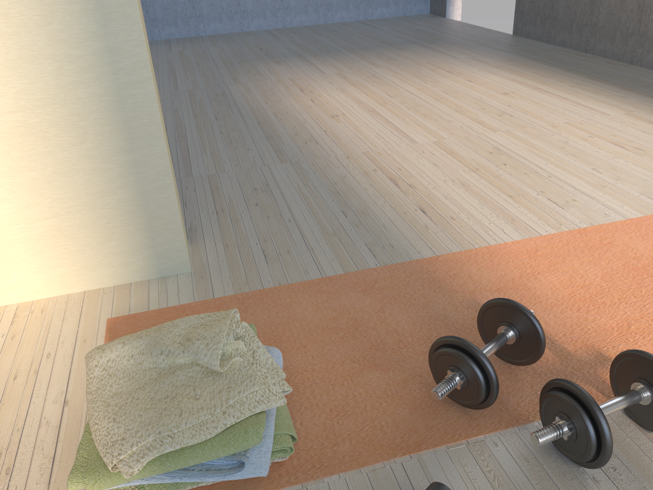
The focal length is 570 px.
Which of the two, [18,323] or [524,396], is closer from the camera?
[524,396]

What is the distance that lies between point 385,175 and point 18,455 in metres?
1.73

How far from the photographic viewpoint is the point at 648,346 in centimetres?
140

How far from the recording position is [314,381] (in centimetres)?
136

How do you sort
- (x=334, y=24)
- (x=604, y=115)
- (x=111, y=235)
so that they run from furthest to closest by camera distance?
1. (x=334, y=24)
2. (x=604, y=115)
3. (x=111, y=235)

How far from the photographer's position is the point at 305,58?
490 cm

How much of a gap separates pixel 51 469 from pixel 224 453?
1.36 ft

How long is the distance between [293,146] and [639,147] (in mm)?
1630

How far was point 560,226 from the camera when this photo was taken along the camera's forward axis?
198cm

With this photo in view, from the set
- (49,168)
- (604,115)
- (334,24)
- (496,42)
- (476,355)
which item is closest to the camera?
(476,355)

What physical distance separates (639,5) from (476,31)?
1.94 m

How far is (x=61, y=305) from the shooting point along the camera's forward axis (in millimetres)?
1713

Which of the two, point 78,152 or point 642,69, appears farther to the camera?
point 642,69

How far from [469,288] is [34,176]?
4.20 ft

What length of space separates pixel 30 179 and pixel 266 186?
103cm

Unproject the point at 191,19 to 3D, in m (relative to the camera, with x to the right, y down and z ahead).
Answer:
(-1.50, -2.52, 6.31)

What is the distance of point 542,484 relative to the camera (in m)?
1.08

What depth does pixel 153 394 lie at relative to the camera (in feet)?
3.68

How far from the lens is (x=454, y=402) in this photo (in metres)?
1.27

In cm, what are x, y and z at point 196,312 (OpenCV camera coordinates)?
(-38, 20, 164)

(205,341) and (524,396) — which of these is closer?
(205,341)

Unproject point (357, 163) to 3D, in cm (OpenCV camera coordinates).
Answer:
(14, -38, 262)

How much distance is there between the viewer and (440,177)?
242cm
